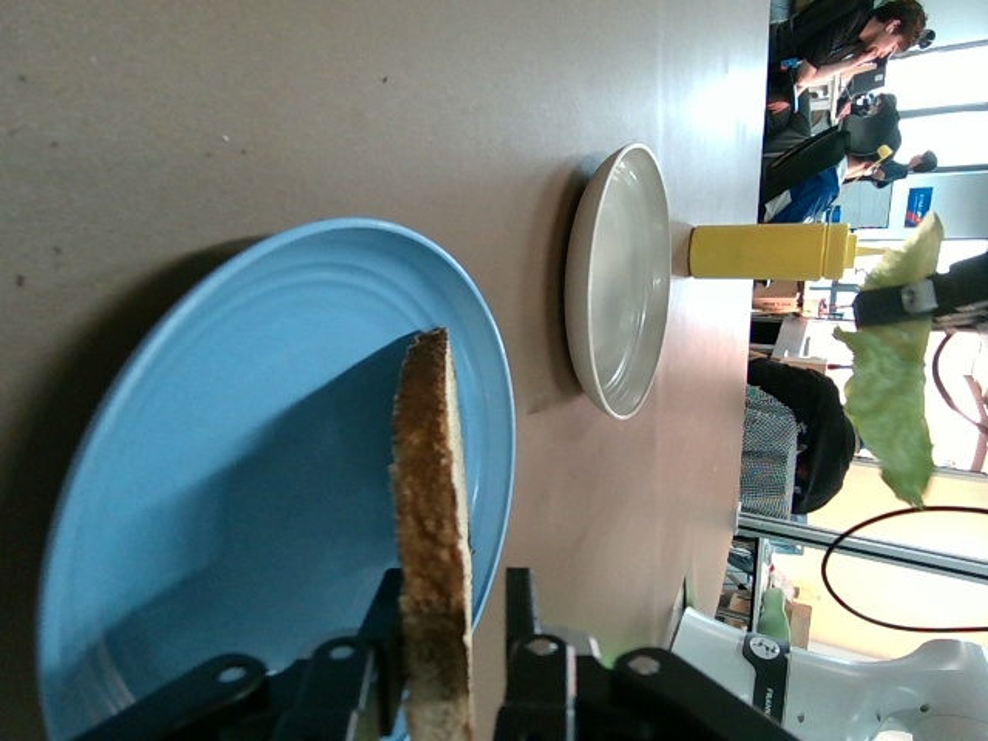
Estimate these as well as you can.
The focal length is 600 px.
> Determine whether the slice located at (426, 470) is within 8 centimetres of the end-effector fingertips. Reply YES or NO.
YES
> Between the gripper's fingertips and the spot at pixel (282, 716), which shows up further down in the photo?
the spot at pixel (282, 716)
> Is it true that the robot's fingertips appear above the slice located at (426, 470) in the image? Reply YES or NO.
NO
